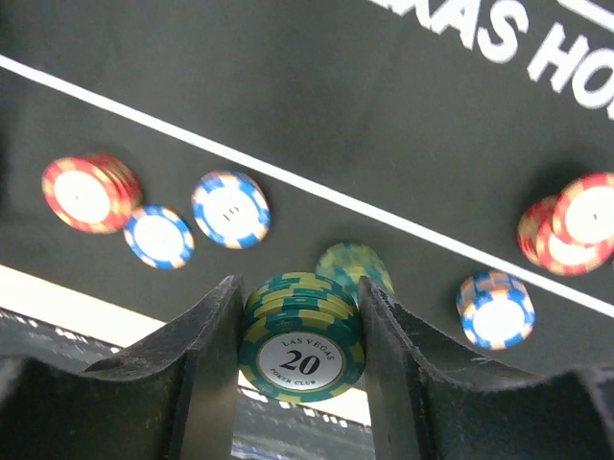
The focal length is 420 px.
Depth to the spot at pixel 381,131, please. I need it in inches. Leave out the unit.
8.4
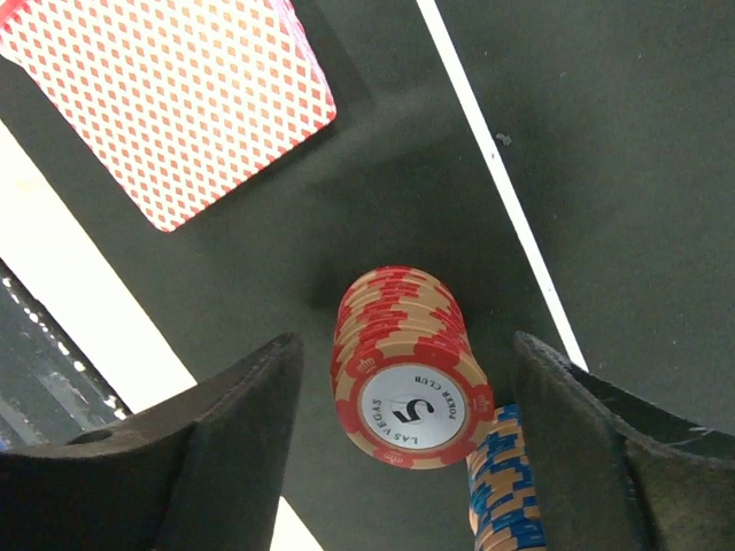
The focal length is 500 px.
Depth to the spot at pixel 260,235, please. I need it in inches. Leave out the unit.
6.3
